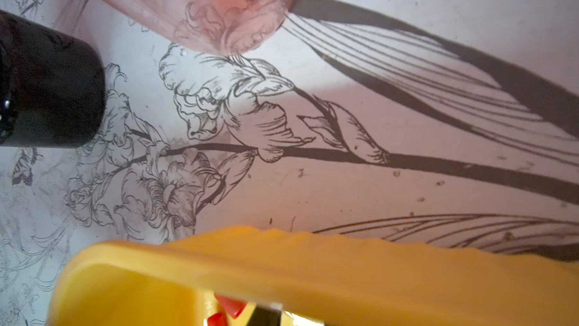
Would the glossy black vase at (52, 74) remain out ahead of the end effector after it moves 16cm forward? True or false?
false
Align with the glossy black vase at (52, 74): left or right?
left
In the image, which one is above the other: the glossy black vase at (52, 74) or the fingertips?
the glossy black vase at (52, 74)
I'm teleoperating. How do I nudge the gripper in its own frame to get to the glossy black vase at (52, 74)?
left 18.3cm, up 7.2cm and forward 10.3cm
